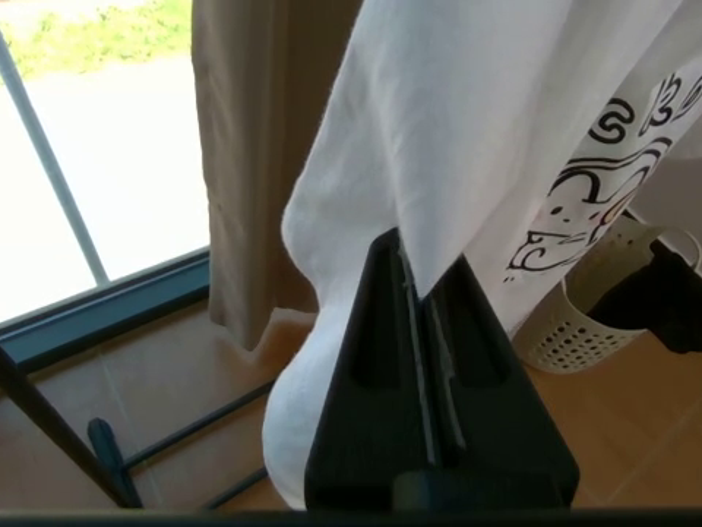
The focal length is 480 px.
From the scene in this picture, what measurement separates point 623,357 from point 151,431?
1.29m

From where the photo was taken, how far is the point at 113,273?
48.16 inches

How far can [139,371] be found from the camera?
1132 millimetres

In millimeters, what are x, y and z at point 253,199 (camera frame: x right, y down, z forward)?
(-154, -101, 760)

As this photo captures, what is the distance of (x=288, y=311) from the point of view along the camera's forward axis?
4.208 ft

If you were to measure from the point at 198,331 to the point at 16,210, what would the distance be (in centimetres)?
46.3

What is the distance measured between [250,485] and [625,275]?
1.12 meters

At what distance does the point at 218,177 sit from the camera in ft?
2.43

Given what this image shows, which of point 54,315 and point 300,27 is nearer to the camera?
point 300,27

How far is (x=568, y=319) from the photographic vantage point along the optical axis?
3.507ft

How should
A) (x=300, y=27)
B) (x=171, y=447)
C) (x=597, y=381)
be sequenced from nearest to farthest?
(x=300, y=27)
(x=171, y=447)
(x=597, y=381)

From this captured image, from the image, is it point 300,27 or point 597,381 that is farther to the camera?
point 597,381

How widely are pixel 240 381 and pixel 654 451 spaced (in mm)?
1089

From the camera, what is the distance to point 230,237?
33.24 inches

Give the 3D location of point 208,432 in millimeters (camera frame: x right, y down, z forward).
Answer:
(-316, 374, 1066)

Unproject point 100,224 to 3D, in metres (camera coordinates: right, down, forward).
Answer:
(-0.575, -0.089, 1.113)

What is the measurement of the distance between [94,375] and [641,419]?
1403mm

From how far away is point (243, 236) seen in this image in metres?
0.83

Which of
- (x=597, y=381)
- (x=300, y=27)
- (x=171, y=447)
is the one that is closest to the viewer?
(x=300, y=27)

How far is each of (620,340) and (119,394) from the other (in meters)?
1.16

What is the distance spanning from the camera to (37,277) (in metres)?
1.10

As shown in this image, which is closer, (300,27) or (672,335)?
(300,27)

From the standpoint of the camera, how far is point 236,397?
1121 millimetres
